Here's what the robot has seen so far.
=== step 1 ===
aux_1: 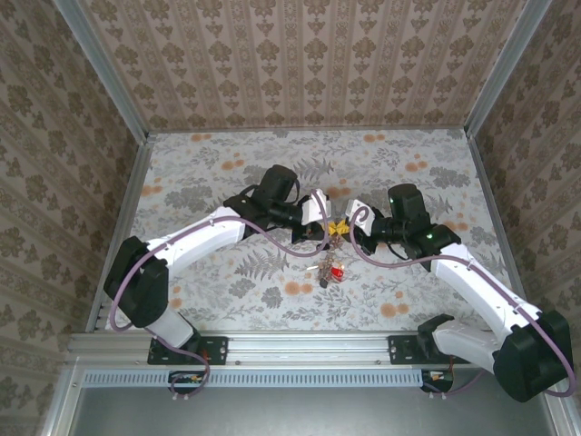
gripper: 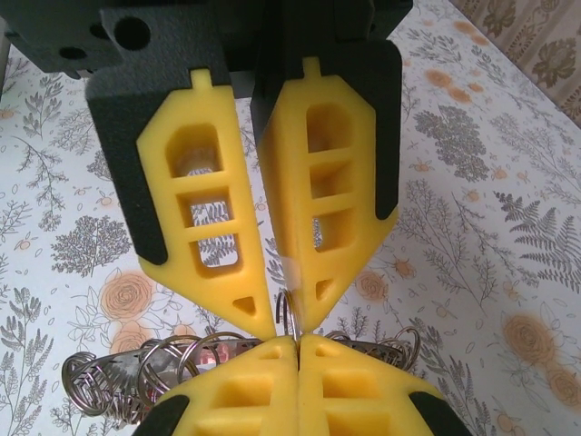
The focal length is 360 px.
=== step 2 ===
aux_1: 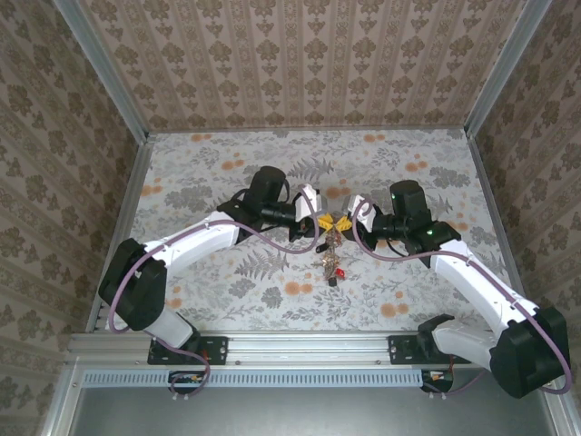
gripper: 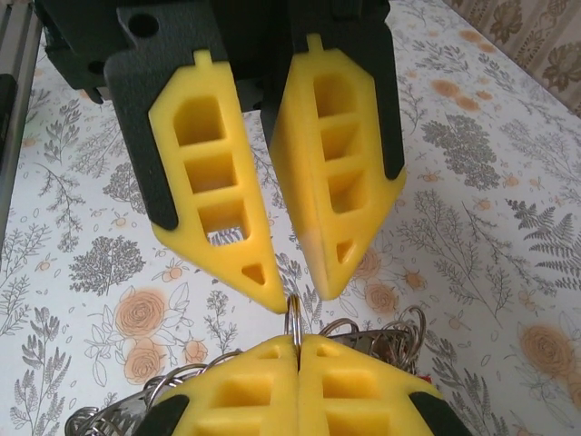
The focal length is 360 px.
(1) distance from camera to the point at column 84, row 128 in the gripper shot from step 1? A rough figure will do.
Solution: around 15 inches
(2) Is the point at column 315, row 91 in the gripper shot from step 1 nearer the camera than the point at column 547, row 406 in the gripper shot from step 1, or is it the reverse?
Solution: the point at column 315, row 91 in the gripper shot from step 1
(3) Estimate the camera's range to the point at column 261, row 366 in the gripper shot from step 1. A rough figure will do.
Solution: around 3 inches
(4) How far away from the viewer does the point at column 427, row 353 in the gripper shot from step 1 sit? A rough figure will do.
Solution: around 11 inches
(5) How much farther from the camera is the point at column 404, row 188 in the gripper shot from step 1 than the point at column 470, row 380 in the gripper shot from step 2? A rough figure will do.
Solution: 4 inches
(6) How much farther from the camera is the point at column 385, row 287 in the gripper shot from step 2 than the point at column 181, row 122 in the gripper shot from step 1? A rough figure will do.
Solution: 10 inches
